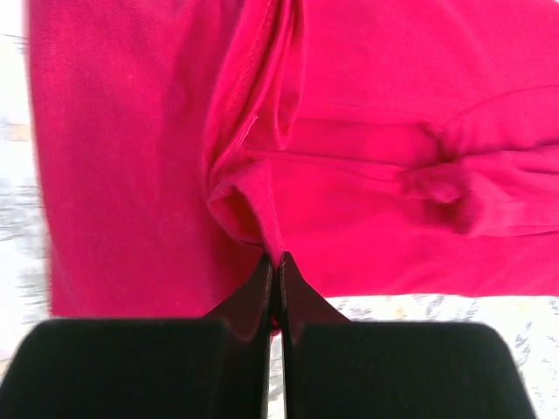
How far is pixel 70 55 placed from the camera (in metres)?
0.16

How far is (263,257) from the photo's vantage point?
132 mm

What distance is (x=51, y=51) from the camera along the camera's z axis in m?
0.16

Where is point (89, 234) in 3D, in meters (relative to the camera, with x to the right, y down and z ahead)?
(-0.101, 0.011, 0.181)

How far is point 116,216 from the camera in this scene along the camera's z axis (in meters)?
0.18

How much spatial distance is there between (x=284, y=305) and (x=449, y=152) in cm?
19.4

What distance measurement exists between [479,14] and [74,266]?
29.3 cm

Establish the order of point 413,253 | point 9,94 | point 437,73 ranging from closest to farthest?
point 9,94
point 437,73
point 413,253

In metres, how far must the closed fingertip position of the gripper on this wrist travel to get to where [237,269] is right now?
0.05

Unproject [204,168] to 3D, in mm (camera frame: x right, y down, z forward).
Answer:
(-39, -23, 179)

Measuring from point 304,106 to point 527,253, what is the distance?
0.22 meters

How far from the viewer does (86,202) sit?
0.18m

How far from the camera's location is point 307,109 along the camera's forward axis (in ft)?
0.66

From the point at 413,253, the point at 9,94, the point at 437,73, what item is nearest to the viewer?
the point at 9,94

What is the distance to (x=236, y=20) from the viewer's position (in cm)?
17.0

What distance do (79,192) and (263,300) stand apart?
13.7 cm

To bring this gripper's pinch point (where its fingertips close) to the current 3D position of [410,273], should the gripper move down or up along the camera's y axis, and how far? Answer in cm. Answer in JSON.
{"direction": "down", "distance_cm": 2.4}

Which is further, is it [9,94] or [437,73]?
[437,73]

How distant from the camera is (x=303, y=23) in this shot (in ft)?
0.60

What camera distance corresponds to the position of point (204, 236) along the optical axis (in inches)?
7.54

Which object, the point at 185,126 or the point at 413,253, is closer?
the point at 185,126

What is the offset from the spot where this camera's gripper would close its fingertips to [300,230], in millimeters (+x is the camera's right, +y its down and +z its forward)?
(15, -9, 67)

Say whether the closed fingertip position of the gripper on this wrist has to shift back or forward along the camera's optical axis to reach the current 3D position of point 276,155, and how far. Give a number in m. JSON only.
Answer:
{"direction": "forward", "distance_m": 0.053}

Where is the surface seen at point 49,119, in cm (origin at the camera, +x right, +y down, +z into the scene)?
(-11.4, -4.7, 16.8)

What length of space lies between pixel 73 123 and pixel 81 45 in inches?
1.46

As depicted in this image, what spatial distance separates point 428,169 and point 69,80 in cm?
20.9
